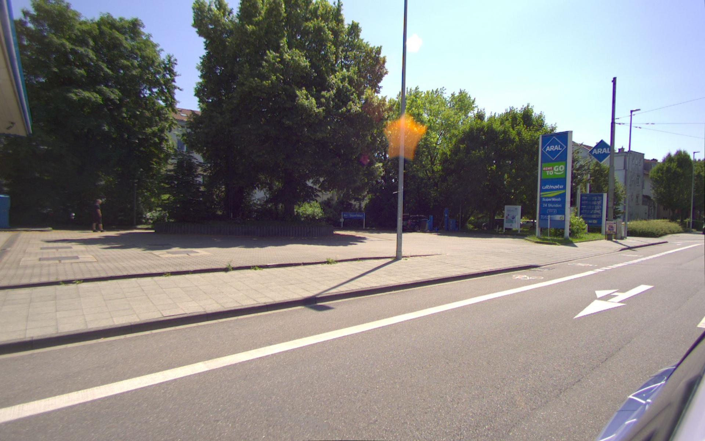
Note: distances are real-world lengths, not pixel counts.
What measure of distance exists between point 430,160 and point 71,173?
106 ft

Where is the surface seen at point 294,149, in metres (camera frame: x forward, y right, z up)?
(23.82, -3.50, 4.23)

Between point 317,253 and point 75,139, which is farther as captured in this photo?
point 75,139

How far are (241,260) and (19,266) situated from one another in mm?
5099

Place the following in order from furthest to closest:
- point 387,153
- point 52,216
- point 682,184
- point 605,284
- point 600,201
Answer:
point 682,184 > point 387,153 > point 600,201 > point 52,216 > point 605,284

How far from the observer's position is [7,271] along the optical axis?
805 centimetres

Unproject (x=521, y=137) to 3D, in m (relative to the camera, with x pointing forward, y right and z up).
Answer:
(29.84, 14.21, 6.18)

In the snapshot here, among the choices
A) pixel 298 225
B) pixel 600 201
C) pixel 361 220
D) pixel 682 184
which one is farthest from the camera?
pixel 682 184

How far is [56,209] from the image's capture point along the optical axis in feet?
81.4

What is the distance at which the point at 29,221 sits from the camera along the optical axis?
2410cm

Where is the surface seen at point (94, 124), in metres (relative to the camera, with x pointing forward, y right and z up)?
(23.32, -16.20, 5.63)

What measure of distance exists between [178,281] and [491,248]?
13471 mm

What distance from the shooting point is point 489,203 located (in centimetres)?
3219

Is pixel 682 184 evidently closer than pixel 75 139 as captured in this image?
No

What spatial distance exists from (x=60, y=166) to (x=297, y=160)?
17.1 meters

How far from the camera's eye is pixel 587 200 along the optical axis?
30.5 m

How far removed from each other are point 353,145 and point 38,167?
20.6 metres

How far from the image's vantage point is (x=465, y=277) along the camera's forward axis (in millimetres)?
9907

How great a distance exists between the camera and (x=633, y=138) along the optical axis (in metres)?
29.5

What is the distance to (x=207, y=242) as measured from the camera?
1658 cm

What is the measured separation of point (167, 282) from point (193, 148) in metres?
21.4

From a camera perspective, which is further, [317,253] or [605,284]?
[317,253]

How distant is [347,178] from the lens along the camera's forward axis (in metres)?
22.5
